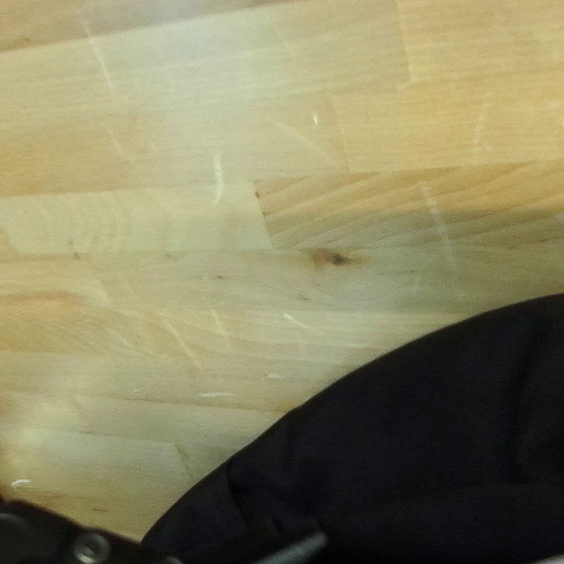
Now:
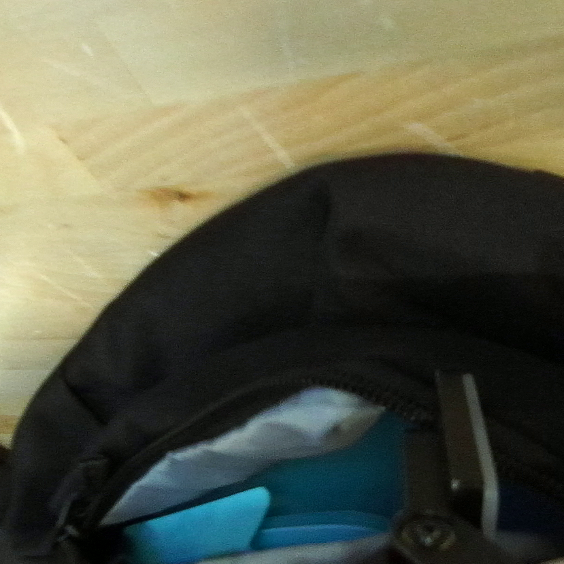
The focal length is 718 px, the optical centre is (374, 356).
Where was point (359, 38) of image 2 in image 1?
[540, 134]
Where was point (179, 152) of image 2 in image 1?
[353, 217]
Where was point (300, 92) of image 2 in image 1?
[476, 174]
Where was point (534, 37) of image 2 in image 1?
out of view
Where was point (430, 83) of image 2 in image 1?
out of view
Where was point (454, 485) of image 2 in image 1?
on the gripper
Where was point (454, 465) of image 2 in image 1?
on the gripper
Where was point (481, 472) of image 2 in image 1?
on the gripper
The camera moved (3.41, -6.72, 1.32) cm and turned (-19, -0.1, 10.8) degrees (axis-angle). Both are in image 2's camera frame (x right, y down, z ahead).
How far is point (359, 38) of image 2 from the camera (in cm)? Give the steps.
Match in image 1: (540, 134)
Lens distortion: small
With the camera's turn undone = (540, 134) rotated by (19, 0.1, -10.8) degrees = (495, -204)
Parallax in y = -204 − 38 = -242 px
Pixels from centre = -204 − 356 = -560 px
Depth = (focal length × move down − pixels from centre × move ahead) / parallax = (718 × (-6.72) − (-560) × 1.32) / (-242) = (-4824.96 − (-739.2)) / (-242) = -4085.76 / (-242) = 16.9 cm
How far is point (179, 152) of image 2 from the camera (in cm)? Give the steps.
Match in image 1: (353, 217)
Lens distortion: small
With the camera's turn undone = (353, 217) rotated by (19, 0.1, -10.8) degrees = (298, -49)
Parallax in y = -49 − 152 = -201 px
Pixels from centre = -49 − 356 = -405 px
Depth = (focal length × move down − pixels from centre × move ahead) / parallax = (718 × (-6.72) − (-405) × 1.32) / (-201) = (-4824.96 − (-534.6)) / (-201) = -4290.36 / (-201) = 21.3 cm
